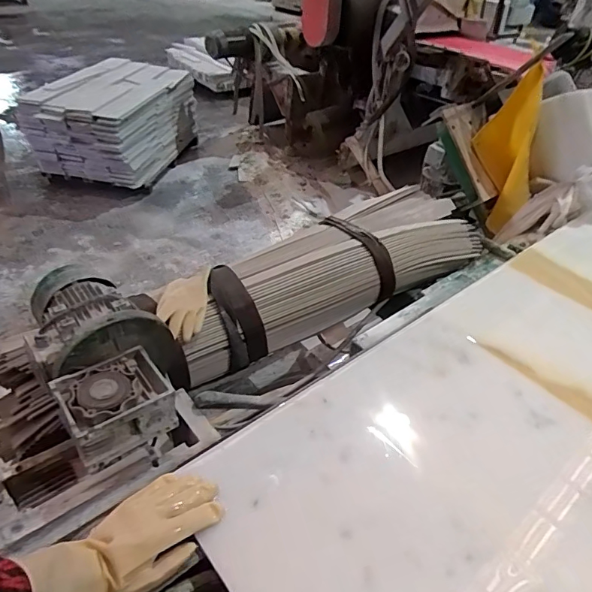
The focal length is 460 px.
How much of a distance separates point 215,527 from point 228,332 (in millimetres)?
466

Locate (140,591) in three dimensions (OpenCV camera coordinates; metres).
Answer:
(-0.177, 0.336, 0.518)

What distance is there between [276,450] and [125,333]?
0.980 ft

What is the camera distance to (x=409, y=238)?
1189 mm

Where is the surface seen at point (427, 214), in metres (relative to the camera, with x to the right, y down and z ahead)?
(0.369, -0.228, 1.279)

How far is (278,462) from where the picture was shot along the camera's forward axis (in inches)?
26.06

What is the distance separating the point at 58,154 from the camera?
251.8 cm

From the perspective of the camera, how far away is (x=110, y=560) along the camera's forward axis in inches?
20.20

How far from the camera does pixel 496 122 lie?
1.323 metres

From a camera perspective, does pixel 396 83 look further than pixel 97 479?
Yes

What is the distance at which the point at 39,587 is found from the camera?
428 mm

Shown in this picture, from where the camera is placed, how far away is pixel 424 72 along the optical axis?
100.46 inches

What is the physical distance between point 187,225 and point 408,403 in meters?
2.046

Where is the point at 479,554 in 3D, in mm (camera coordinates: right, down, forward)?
(232, 327, 576)

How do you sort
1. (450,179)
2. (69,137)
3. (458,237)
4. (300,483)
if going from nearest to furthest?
1. (300,483)
2. (458,237)
3. (450,179)
4. (69,137)

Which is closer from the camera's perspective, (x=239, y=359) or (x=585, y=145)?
(x=239, y=359)

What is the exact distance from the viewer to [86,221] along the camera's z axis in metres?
2.448

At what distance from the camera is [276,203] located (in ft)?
8.795

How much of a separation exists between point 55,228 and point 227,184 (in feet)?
3.354

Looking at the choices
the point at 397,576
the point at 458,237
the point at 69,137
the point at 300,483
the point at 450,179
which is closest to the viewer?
the point at 397,576

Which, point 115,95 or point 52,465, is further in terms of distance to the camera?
point 115,95

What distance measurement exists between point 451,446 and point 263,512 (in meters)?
0.302

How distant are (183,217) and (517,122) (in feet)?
5.988
